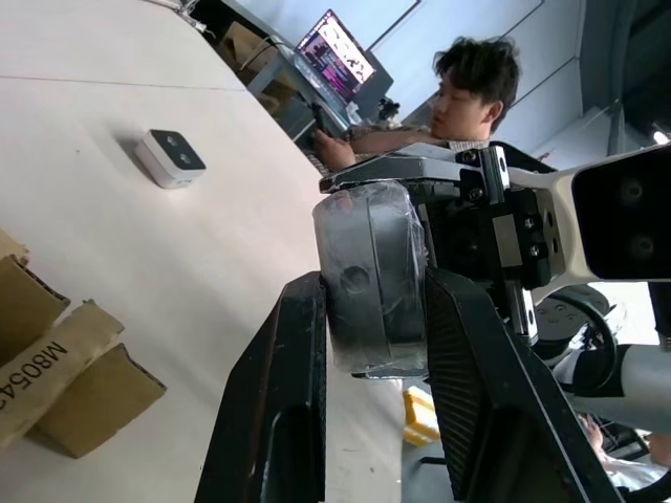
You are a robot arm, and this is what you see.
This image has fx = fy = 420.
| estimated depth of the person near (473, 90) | 0.942 m |
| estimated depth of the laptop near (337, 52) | 1.505 m |
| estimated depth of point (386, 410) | 0.363 m |
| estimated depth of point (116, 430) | 0.151 m |
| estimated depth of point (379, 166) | 0.110 m |
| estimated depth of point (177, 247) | 0.280 m |
